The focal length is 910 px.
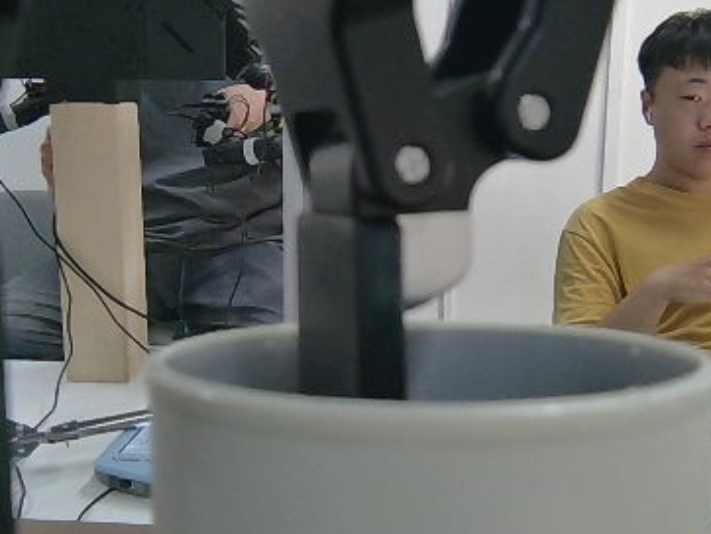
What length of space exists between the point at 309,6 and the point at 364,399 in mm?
59

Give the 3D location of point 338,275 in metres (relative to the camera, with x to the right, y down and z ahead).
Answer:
(-0.003, 0.001, 0.138)

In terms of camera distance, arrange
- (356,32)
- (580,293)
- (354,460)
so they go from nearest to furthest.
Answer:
(354,460) → (356,32) → (580,293)

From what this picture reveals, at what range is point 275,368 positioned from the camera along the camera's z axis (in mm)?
170

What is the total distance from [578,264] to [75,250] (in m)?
0.849

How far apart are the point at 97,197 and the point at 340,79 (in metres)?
1.184

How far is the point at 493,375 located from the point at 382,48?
81mm

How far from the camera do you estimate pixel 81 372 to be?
129.2cm

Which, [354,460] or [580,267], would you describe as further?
[580,267]

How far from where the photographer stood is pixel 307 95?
13.8 centimetres

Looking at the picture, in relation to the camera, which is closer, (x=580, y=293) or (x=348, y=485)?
(x=348, y=485)

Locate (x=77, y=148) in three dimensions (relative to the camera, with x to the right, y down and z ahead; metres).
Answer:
(-0.382, -0.164, 1.243)

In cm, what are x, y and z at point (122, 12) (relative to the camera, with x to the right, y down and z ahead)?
(-30.6, -33.5, 118.8)

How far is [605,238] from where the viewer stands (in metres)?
1.592

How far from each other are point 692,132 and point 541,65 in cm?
144.2

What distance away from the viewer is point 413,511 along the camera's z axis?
0.348ft

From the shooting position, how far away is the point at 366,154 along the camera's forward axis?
0.130 meters

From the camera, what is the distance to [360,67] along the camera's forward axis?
0.419 ft

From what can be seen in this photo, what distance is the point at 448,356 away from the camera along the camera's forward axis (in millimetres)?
186

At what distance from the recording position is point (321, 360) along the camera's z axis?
147mm

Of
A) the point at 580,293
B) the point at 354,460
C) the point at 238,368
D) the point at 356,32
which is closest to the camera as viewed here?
the point at 354,460

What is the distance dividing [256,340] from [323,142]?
4.7cm
